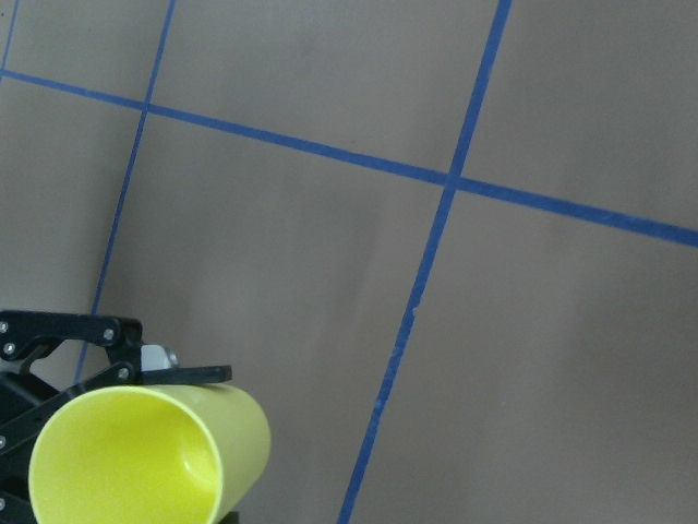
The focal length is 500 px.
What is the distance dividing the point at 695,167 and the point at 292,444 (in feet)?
1.203

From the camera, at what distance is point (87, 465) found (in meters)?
0.219

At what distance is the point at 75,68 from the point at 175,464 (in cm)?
62.5

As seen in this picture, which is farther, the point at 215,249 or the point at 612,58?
the point at 215,249

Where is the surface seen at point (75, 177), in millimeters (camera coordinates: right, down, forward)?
(-359, -109, 660)

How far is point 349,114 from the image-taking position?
0.436 metres

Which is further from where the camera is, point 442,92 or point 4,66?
point 4,66

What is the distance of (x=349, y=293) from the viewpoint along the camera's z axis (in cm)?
42.3

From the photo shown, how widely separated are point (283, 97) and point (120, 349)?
0.319 meters

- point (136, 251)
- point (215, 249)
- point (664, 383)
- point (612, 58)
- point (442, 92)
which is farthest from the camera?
point (136, 251)

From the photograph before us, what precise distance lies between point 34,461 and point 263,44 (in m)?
0.420

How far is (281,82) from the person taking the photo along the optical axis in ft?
1.573

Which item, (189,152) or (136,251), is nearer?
(189,152)

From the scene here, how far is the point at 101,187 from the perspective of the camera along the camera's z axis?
62.8 cm

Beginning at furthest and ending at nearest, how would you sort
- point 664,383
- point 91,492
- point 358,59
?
point 358,59, point 664,383, point 91,492

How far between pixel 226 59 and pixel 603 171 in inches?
15.12

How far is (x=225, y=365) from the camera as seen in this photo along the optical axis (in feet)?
1.619

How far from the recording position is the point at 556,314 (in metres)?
0.336

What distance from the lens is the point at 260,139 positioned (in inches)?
19.28

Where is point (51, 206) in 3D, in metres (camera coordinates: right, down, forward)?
(-0.406, -0.073, 0.685)

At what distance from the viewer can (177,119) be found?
55.8cm

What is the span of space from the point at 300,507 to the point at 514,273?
27.1 cm

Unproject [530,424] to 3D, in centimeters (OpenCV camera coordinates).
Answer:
(12.3, 11.1, 34.0)
